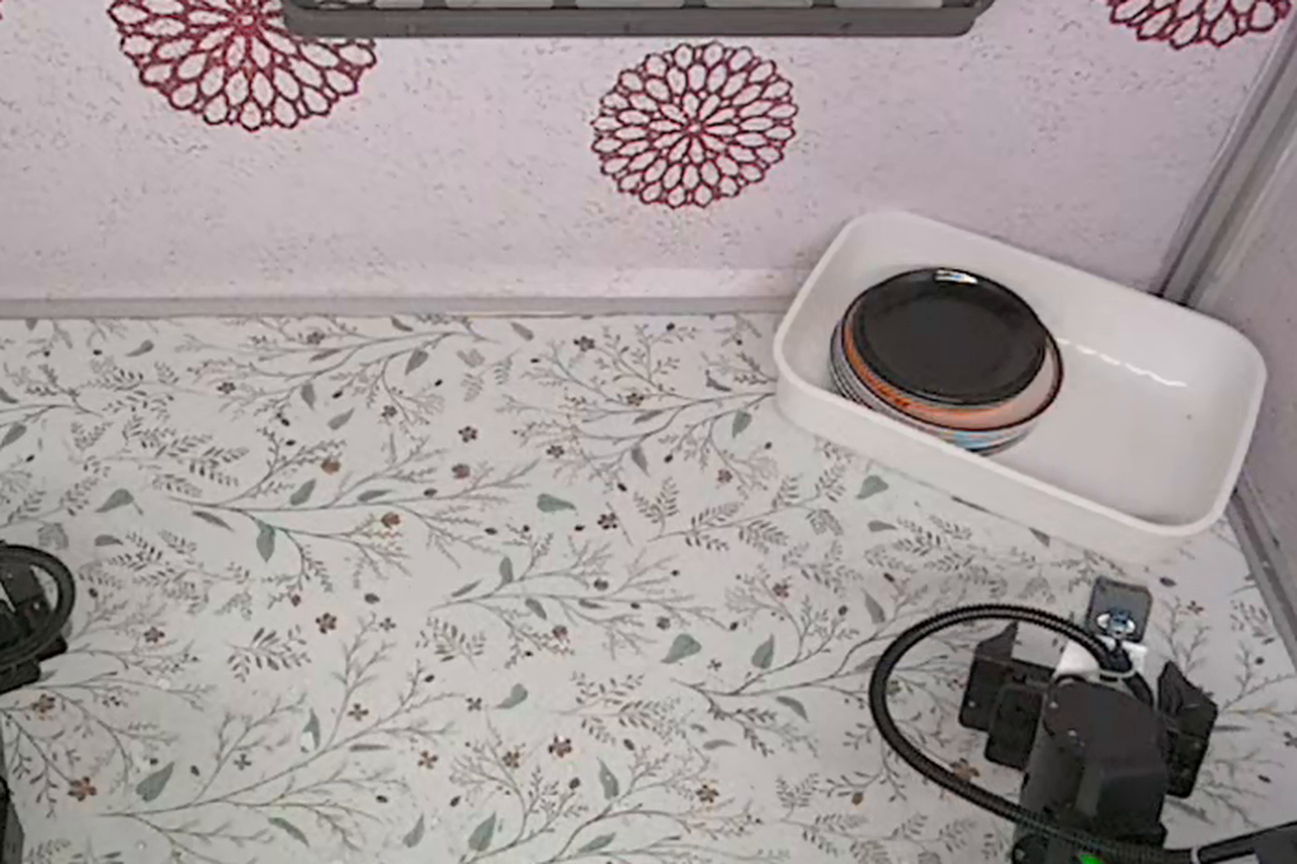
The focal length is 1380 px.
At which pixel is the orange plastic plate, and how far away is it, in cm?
(1047, 379), 111.9 cm
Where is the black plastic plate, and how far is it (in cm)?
(946, 333), 113.9 cm
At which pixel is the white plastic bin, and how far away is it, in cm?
(1158, 417), 116.1 cm
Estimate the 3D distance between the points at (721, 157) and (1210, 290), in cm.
46.6
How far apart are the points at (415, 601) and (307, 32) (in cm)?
45.2
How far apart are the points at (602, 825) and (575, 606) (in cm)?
17.4
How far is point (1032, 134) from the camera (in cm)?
116.6
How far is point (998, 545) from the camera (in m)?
1.080
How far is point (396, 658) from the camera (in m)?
1.019
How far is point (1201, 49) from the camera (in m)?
1.101
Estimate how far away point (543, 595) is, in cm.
105.1
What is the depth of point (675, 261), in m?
1.273
